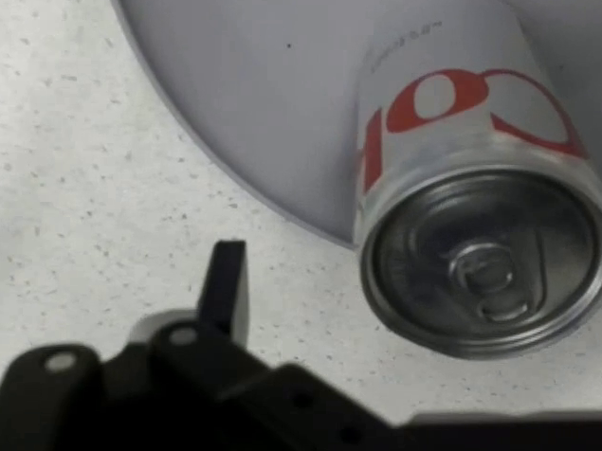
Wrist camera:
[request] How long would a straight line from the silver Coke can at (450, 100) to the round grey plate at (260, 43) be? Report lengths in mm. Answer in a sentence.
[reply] The round grey plate at (260, 43) lies at a distance from the silver Coke can at (450, 100) of about 98 mm.
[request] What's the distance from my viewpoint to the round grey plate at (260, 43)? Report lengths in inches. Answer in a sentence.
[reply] From the lens, the round grey plate at (260, 43) is about 9.1 in away.
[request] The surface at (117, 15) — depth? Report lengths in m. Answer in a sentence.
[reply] The camera sees the surface at (117, 15) at a depth of 0.214 m.
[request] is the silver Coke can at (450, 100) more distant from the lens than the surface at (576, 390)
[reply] No
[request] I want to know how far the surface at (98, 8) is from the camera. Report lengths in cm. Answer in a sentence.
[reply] From the viewpoint of this photo, the surface at (98, 8) is 23.2 cm away.
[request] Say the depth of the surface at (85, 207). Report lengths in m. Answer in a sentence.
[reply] The surface at (85, 207) has a depth from the camera of 0.282 m.
